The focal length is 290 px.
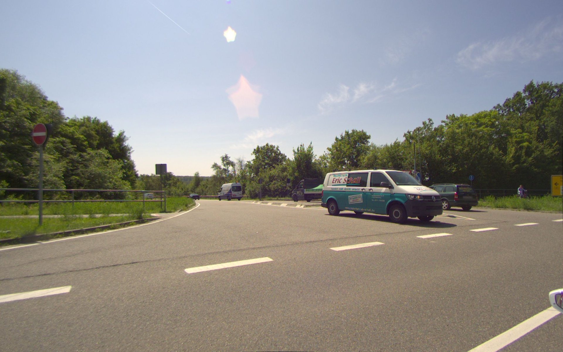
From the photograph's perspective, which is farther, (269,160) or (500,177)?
(269,160)

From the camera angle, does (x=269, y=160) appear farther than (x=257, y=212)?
Yes

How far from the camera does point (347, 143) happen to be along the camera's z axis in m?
44.2

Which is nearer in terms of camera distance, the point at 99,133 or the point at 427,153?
the point at 427,153

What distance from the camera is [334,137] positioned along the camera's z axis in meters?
47.8

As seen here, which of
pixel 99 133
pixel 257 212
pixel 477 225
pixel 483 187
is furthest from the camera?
pixel 99 133

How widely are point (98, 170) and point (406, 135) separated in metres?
37.5

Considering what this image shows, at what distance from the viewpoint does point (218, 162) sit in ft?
234

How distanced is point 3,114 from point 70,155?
237 inches

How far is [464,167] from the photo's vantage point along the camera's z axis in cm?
3404

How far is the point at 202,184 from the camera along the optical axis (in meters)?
79.6

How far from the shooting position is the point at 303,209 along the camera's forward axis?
15.0 meters

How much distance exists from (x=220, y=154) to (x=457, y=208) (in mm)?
59848

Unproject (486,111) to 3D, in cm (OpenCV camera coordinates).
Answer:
(2734, -869, 3902)

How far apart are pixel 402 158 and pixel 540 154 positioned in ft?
53.5

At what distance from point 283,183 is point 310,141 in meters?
6.98

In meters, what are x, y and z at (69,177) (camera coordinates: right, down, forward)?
(-19.49, -0.10, 26.30)

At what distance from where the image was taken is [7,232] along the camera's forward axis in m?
6.80

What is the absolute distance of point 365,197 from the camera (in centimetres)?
1134

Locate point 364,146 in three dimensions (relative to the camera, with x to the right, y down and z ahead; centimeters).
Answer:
(1158, -439, 4120)

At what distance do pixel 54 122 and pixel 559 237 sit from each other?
1481 inches

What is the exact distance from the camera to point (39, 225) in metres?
7.63

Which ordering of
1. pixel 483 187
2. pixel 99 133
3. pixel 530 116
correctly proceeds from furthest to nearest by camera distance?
pixel 530 116 → pixel 99 133 → pixel 483 187
